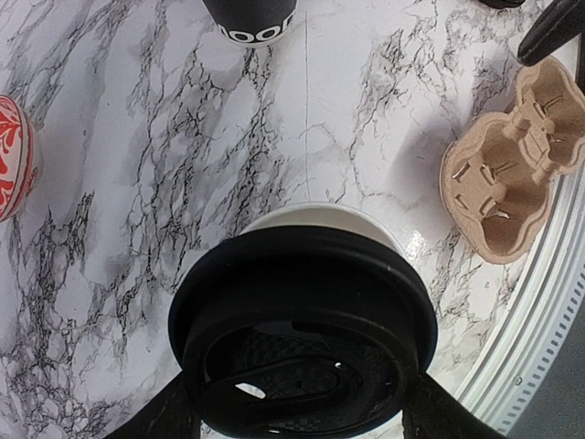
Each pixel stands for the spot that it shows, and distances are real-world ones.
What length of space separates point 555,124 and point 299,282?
1.098ft

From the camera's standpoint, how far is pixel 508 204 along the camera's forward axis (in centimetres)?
22.7

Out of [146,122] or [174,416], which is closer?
[174,416]

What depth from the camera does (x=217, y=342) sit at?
0.076 meters

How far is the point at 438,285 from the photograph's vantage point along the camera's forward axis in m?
0.239

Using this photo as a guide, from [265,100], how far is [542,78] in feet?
0.879

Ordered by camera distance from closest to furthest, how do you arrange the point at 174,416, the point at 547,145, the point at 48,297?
the point at 174,416 → the point at 547,145 → the point at 48,297

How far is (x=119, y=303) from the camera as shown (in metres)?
0.230

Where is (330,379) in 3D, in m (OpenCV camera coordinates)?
(0.009, 0.045, 0.083)

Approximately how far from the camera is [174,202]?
0.749 ft

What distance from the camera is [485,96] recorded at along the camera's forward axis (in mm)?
235

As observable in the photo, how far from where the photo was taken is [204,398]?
0.081 meters

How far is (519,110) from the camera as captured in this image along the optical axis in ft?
0.664

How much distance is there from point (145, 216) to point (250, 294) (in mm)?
195

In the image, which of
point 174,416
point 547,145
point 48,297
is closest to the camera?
point 174,416

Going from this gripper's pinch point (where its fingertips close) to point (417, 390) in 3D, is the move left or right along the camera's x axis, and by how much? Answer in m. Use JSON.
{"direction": "right", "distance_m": 0.034}

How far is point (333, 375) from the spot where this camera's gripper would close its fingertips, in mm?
18

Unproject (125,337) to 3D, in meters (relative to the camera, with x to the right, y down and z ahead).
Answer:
(-0.152, 0.098, 0.231)

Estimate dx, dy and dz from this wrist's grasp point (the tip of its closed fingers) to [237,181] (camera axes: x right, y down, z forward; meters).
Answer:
(-0.047, -0.087, 0.137)

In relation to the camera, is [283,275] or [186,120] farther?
[186,120]

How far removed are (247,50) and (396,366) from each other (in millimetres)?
247

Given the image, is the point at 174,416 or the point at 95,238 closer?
the point at 174,416

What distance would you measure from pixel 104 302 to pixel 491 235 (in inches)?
13.15

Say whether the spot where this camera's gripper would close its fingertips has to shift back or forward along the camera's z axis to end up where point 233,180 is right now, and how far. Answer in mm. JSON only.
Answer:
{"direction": "forward", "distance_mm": 137}

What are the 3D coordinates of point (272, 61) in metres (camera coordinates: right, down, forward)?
(-0.021, -0.133, 0.227)

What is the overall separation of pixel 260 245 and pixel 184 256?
0.177 meters

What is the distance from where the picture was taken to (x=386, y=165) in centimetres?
23.3
